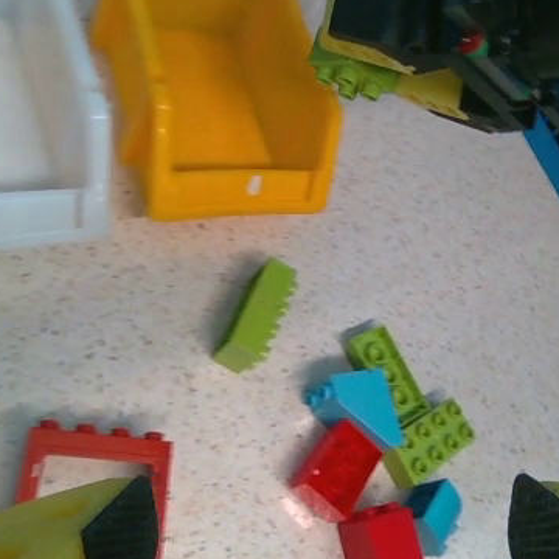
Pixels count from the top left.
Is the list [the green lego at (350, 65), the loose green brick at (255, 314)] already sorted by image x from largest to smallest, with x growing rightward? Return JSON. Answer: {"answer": "yes"}
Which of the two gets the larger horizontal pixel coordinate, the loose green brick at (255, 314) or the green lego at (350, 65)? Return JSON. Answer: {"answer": "the green lego"}
